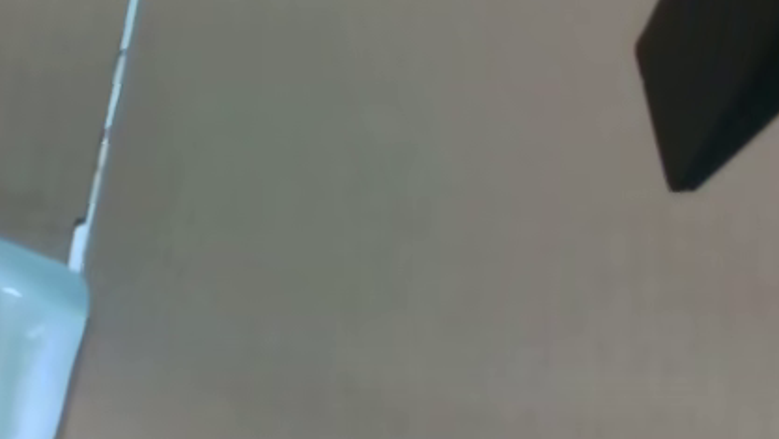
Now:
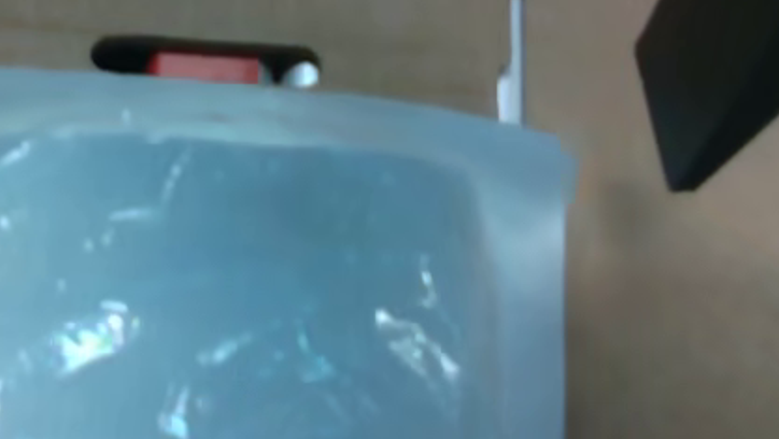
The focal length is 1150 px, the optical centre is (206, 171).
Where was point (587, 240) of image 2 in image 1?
[106, 330]
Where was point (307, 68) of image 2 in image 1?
out of view
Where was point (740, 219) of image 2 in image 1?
[201, 327]
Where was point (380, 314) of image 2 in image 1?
out of view
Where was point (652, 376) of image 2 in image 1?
[125, 415]
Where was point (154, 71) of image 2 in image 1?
out of view
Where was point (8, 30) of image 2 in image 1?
out of view
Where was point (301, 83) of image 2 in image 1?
out of view
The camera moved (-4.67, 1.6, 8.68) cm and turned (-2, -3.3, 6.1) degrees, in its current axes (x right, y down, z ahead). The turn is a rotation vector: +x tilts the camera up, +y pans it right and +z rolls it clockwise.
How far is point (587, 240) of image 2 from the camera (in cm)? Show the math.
Match in image 1: (106, 330)
Lens distortion: small
Without the rotation = (106, 330) rotated by (2, 3.3, -6.1) degrees = (188, 295)
Disparity in x = 188 - 587 = -399 px
Pixels from centre = 188 - 206 = -18 px
Depth = (focal length × move right - pixels from centre × move ahead) / disparity = (1150 × (-4.67) - (-18) × 8.68) / (-399) = (-5370.5 - (-156.24)) / (-399) = -5214.26 / (-399) = 13.1 cm
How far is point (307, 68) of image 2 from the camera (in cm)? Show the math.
Match in image 1: out of view, so can't triangulate
Estimated depth ≈ 14.1 cm
